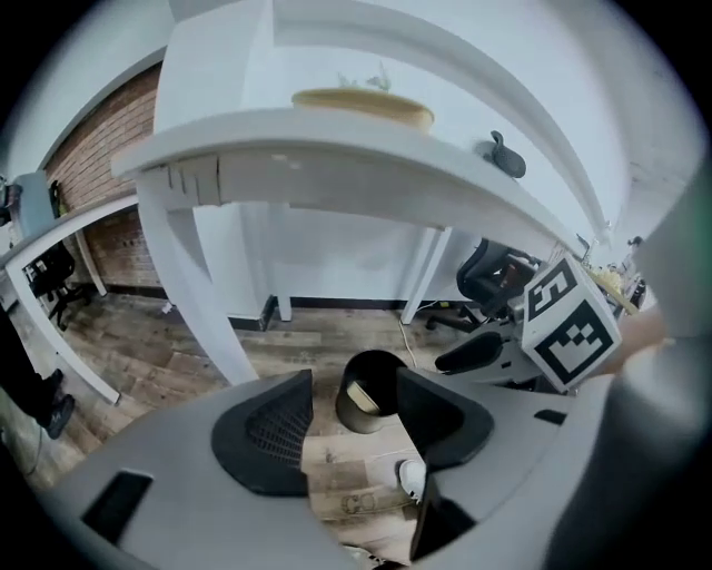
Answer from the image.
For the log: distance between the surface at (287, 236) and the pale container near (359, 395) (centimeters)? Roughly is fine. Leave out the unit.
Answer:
75
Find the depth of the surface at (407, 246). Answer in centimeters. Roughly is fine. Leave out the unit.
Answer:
88
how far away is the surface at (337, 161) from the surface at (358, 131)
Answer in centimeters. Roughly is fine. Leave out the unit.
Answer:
3
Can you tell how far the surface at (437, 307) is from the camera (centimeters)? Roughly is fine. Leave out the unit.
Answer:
121
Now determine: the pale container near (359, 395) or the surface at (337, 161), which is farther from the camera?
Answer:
pale container near (359, 395)
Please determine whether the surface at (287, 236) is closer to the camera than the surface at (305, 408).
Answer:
No.
